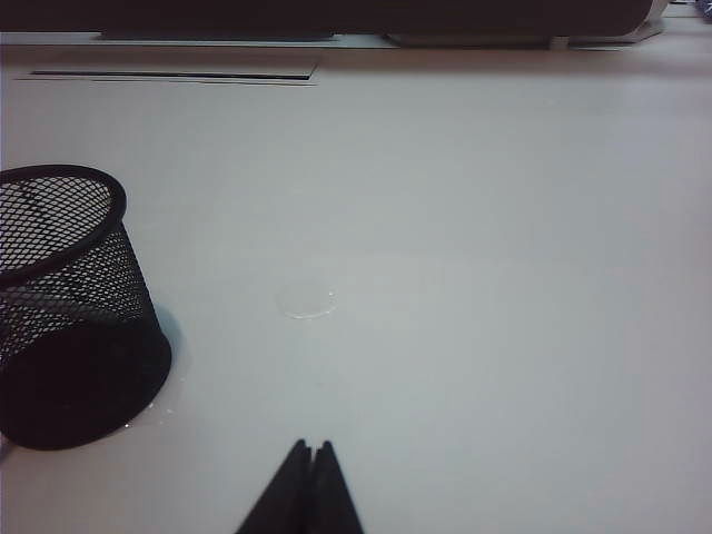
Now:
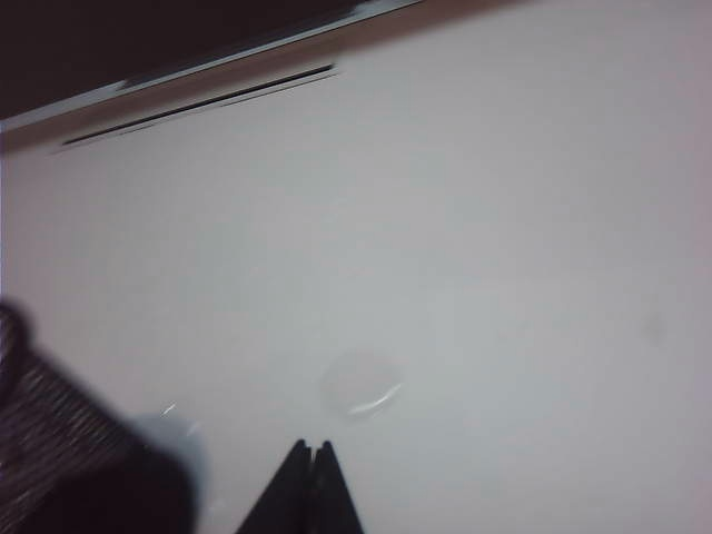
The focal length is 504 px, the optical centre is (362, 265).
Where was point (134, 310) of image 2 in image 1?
hidden
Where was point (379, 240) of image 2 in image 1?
[336, 216]
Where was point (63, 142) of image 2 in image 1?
[32, 72]
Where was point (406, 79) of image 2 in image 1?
[370, 106]
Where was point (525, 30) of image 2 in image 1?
[466, 96]
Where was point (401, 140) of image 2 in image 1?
[360, 150]
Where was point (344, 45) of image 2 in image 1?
[320, 63]
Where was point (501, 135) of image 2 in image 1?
[435, 165]
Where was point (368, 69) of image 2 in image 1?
[339, 89]
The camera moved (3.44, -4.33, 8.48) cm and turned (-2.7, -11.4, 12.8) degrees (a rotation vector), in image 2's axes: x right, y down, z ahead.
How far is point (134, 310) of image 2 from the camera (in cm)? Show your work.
Same point in image 1: hidden, so can't triangulate
Depth by eye ≈ 31.2 cm
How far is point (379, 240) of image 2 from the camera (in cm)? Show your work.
Same point in image 1: (336, 216)
Lens distortion: small
Corrected for the turn = (336, 216) rotated by (2.7, 11.4, -12.8) degrees = (423, 187)
Disparity in y = 187 - 240 = -53 px
Pixels from centre = 187 - 265 = -78 px
Depth = (focal length * move down - pixels from centre * move ahead) / disparity = (504 * (-4.33) - (-78) * 8.48) / (-53) = (-2182.32 - (-661.44)) / (-53) = -1520.88 / (-53) = 28.7 cm
